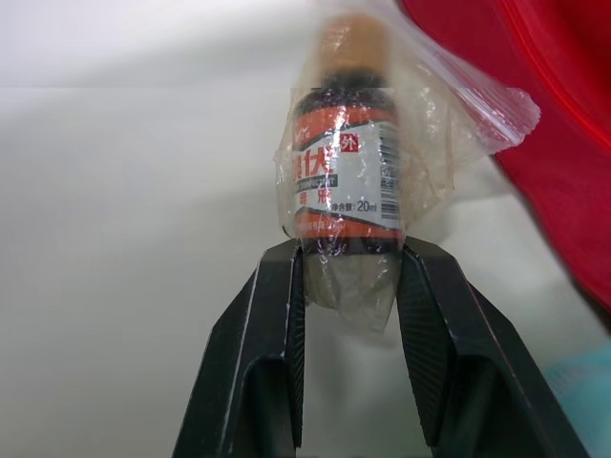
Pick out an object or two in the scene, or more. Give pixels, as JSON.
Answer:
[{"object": "crinkly clear plastic bag", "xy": [344, 162]}]

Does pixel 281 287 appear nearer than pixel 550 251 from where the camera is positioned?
Yes

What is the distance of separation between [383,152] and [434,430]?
0.192 ft

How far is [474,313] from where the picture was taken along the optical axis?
64 millimetres

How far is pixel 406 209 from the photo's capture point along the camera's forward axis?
0.094 meters

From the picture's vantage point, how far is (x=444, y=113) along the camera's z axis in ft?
0.338

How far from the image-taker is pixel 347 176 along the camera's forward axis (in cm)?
8.6

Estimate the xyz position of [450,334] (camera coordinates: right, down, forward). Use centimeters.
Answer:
(2.4, 1.7, 6.1)

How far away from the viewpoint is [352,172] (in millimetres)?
85

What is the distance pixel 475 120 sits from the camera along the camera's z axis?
0.104 metres

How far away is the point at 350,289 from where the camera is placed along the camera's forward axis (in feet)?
0.279

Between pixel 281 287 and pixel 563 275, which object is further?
pixel 563 275

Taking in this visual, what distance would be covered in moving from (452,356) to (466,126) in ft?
0.231

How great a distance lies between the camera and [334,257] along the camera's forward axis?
8.5 centimetres

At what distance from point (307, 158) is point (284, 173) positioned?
0.013m

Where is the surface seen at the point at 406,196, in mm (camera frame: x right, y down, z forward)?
(26, -8, 95)

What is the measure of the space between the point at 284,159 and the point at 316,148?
1.6cm
